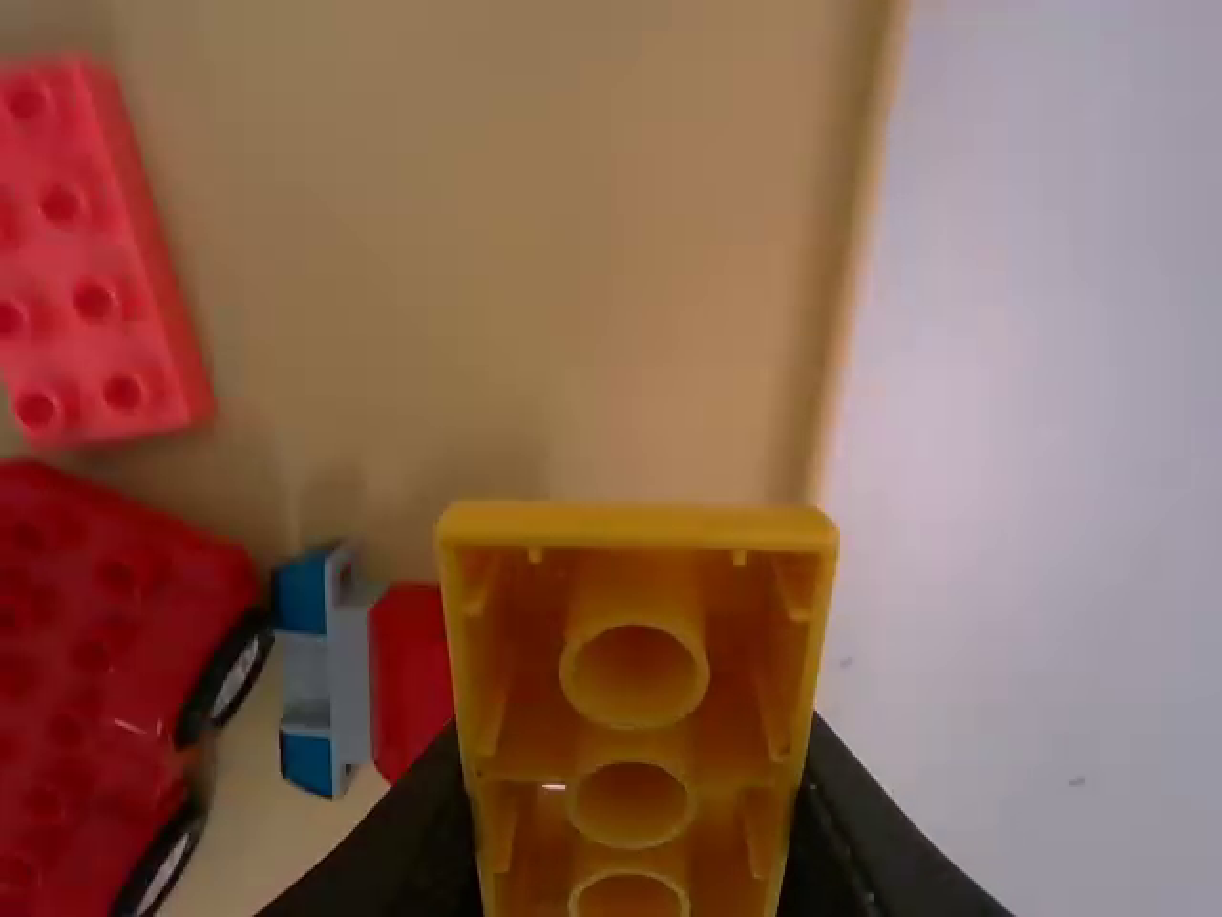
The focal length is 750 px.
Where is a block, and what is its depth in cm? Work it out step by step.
Pixel: (634, 644)
Opposite edges: (457, 709), (810, 709)
Span in pixels = 810 - 457 = 353 px
True span ≈ 3.3 cm
Distance = focal length · true span / span in pixels = 750 · 3.3 / 353 = 7.0 cm
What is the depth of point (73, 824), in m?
0.135
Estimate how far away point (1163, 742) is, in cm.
17.2
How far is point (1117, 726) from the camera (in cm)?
17.1
